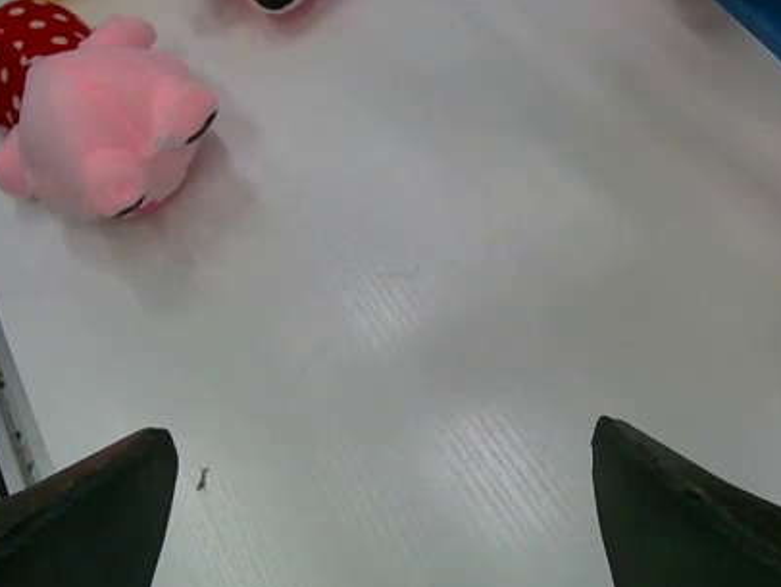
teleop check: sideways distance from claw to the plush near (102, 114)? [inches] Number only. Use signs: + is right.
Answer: -6
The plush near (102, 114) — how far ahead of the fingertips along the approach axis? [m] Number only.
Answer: 0.27
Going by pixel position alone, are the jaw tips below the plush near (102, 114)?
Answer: yes
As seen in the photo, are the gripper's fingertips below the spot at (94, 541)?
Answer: no
